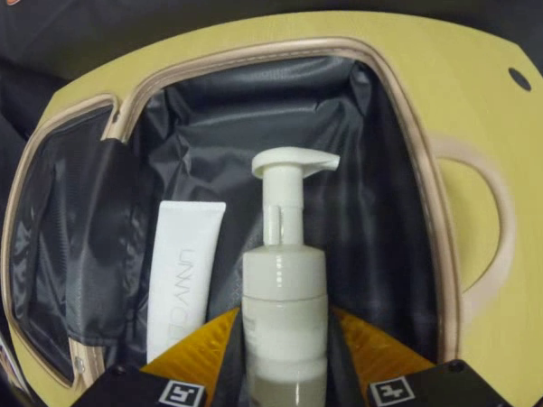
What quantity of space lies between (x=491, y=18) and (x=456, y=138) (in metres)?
0.451

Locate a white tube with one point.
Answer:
[183,278]

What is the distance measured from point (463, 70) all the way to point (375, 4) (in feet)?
0.763

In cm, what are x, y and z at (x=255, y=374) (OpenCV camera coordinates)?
(-0.7, 8.2, 10.6)

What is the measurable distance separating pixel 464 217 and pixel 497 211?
1.76 inches

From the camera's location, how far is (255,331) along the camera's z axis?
0.110 m

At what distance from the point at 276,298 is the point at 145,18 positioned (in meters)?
0.546

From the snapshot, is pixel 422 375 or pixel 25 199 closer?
pixel 422 375

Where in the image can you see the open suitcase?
[441, 251]

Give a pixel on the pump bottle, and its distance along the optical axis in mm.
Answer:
(285,322), 106 mm

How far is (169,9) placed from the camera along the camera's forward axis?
39.2cm

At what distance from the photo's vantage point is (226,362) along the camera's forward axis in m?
0.092

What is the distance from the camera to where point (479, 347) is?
0.637 feet

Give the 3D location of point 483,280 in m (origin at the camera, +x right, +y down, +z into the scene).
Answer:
(0.201, 0.082, 0.221)

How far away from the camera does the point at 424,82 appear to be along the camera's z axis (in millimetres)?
318

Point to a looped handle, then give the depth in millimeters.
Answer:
(487,233), 237 millimeters

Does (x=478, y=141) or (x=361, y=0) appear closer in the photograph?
(x=478, y=141)

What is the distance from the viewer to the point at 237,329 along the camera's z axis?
0.118 metres

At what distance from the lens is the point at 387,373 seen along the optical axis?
0.255 ft

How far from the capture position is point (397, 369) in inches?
3.11

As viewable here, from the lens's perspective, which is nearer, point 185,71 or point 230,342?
point 230,342
